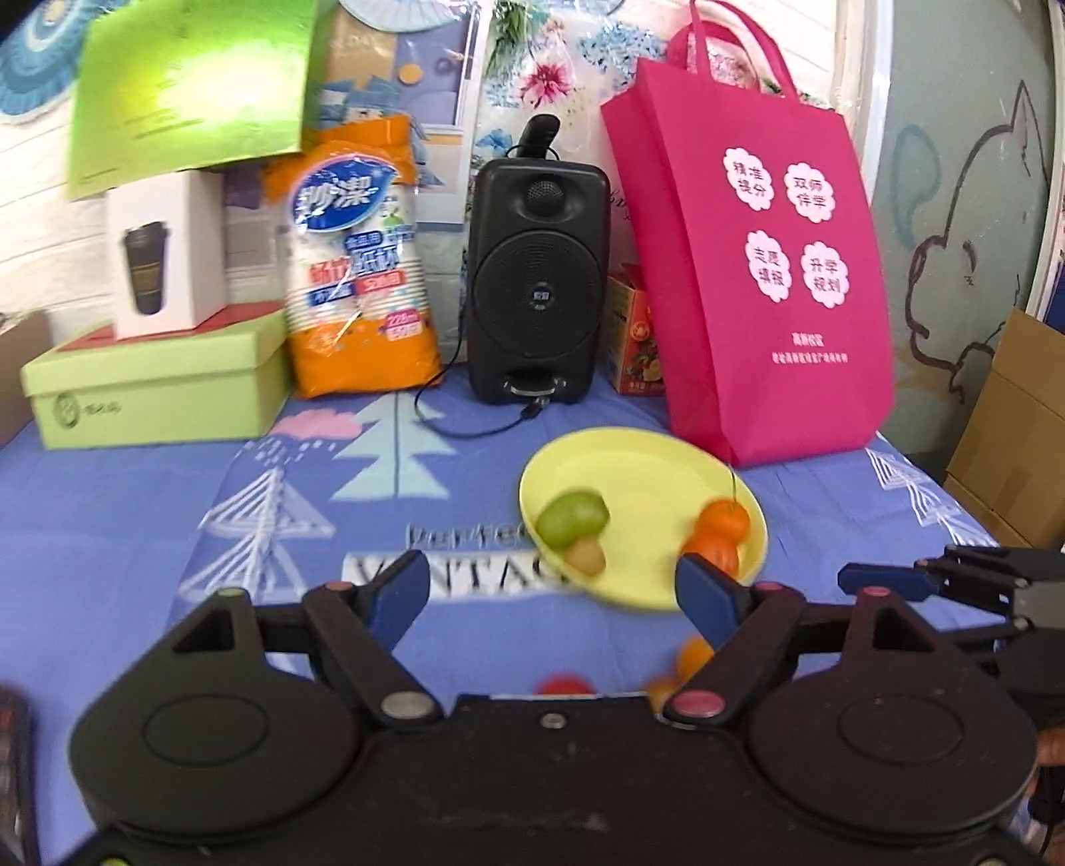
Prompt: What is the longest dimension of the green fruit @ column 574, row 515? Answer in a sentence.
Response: Tip to tip, the green fruit @ column 574, row 515 measures about 47 millimeters.

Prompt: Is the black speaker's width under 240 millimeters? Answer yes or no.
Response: yes

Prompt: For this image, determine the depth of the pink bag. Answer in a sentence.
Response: From the lens, the pink bag is about 428 millimeters away.

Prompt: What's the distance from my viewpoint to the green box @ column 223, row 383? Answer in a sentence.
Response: The green box @ column 223, row 383 has a depth from the camera of 349 millimeters.

